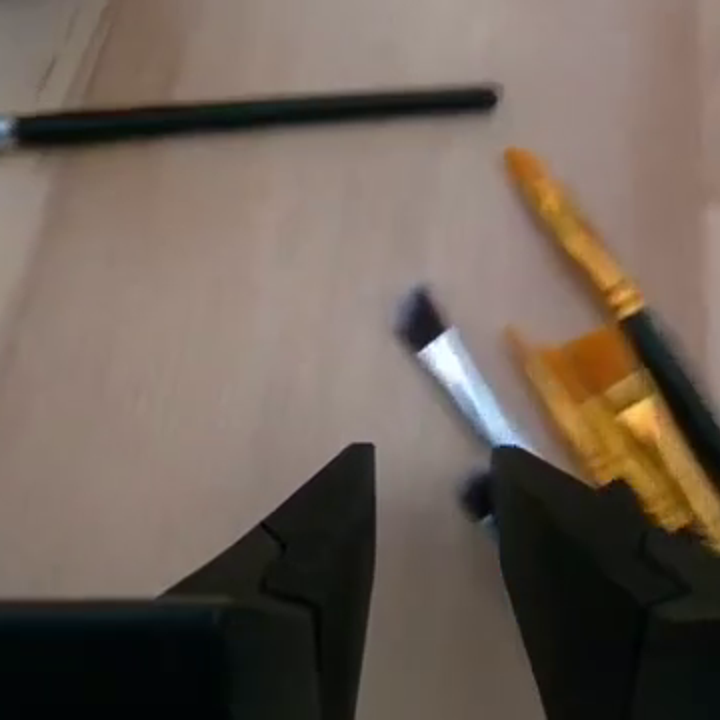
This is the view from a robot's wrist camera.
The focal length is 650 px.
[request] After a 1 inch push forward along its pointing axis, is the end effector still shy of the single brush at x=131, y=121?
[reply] Yep.
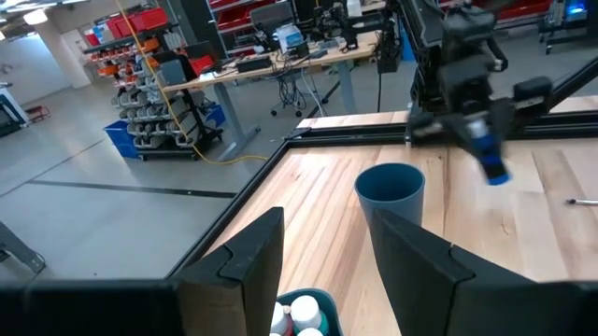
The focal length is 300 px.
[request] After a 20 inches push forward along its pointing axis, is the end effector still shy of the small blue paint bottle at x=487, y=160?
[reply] Nope.
